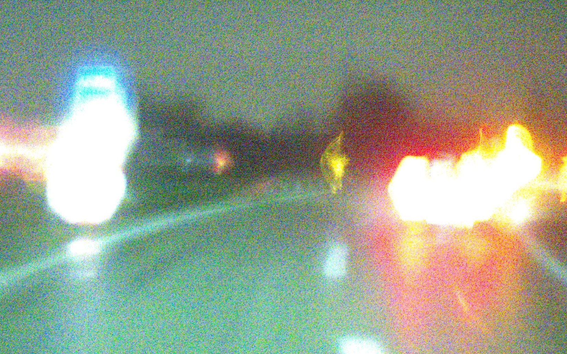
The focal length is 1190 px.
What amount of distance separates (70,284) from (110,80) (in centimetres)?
541

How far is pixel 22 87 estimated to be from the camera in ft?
91.6

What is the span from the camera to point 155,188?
83.2 feet

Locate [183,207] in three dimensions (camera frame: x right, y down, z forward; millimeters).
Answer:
(-2151, 664, 25588)

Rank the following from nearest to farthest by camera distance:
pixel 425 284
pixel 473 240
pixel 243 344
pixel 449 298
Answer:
pixel 243 344 < pixel 449 298 < pixel 425 284 < pixel 473 240

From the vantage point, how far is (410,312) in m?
12.6

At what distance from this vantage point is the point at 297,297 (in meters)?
13.6

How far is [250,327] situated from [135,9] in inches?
698

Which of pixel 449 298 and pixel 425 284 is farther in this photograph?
pixel 425 284

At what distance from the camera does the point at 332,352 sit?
9745 mm

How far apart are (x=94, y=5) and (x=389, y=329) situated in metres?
18.4

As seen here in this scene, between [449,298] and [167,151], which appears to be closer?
[449,298]

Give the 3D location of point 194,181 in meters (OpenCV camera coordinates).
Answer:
(-1.90, 0.09, 25.37)

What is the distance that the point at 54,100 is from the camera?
28.0m

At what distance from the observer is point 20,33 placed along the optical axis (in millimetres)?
24845

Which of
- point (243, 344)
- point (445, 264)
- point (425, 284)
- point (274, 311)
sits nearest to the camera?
point (243, 344)

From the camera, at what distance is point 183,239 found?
83.4 feet

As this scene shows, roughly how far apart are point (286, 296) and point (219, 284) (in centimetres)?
152

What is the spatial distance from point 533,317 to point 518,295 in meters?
2.45

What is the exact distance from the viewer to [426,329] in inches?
450

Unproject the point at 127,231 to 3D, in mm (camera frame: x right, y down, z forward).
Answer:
(-3312, 1155, 25333)

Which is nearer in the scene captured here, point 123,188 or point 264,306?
point 264,306

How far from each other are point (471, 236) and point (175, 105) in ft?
27.0
